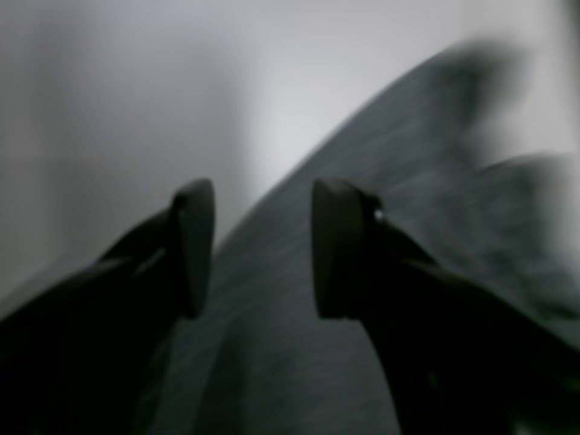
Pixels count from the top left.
far object pixel 367,60 vs pixel 290,57 = Pixel 367,60
range to pixel 394,147 = 0.246 metres
farther item, pixel 191,37 vs pixel 301,139 = Pixel 301,139
pixel 63,268 camera range = 0.139 metres
distance between pixel 290,57 and pixel 63,268 = 0.171 metres
